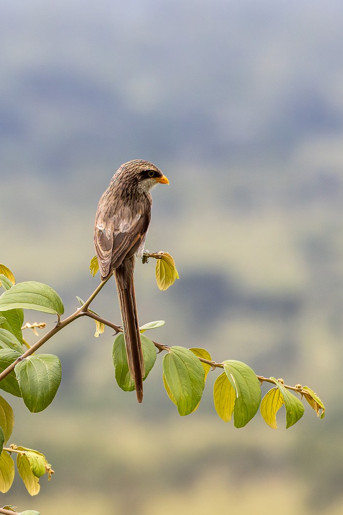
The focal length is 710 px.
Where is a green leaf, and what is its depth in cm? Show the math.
Pixel: (183, 378)
Endpoints: (177, 347), (190, 412)
Size in pixels = sqrt((190 - 177)^2 + (412 - 347)^2) = 66 px
Actual size: about 6.3 cm
Depth = focal length * actual size / size in pixels = 710 * 6.3 / 66 = 67.8 cm
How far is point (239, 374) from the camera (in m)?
0.670
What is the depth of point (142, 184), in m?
0.762
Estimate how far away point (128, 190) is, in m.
0.757
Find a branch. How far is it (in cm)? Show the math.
Pixel: (221, 366)
Endpoints: (104, 322), (303, 392)
Size in pixels = sqrt((303 - 104)^2 + (392 - 322)^2) = 211 px
Actual size: about 20.6 cm
Depth = focal length * actual size / size in pixels = 710 * 20.6 / 211 = 69.3 cm
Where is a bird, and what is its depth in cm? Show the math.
Pixel: (127, 245)
Endpoints: (127, 163), (139, 400)
Size in pixels = sqrt((139 - 127)^2 + (400 - 163)^2) = 237 px
Actual size: about 24.2 cm
Depth = focal length * actual size / size in pixels = 710 * 24.2 / 237 = 72.5 cm
